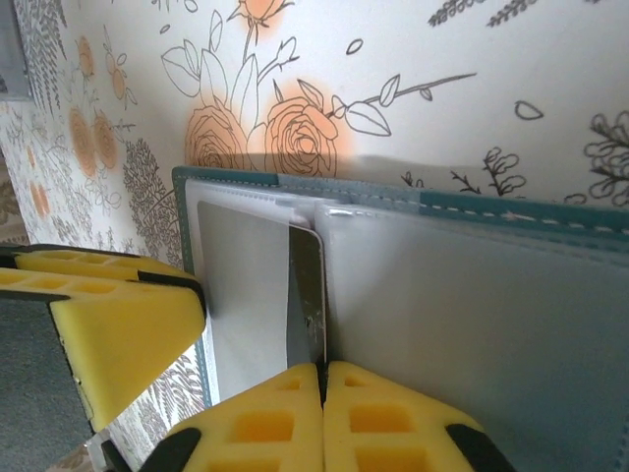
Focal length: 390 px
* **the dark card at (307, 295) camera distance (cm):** 9
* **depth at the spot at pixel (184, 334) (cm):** 11
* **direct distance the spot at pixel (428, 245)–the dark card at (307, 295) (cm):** 3
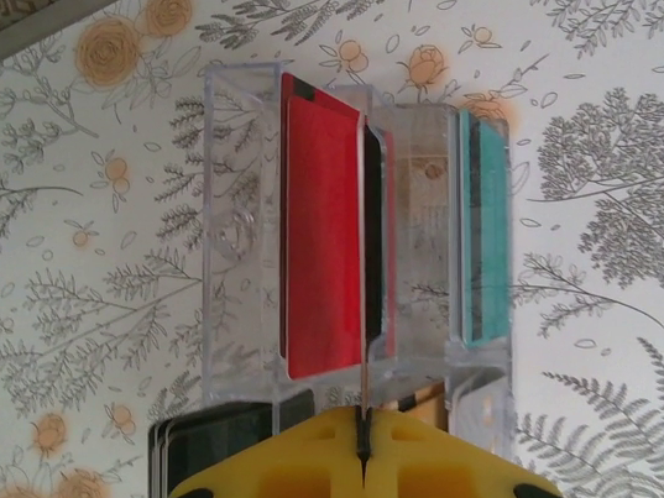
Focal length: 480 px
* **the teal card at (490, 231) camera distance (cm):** 18
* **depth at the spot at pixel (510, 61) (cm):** 22
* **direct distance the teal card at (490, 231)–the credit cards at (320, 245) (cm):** 7
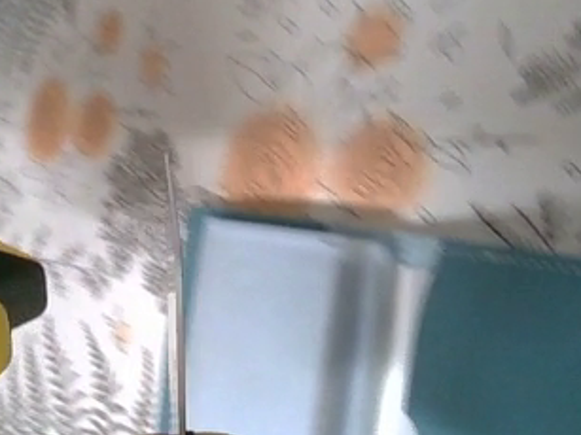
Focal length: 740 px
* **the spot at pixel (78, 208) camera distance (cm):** 31
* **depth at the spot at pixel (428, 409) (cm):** 18
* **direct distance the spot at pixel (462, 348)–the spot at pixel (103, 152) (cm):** 18
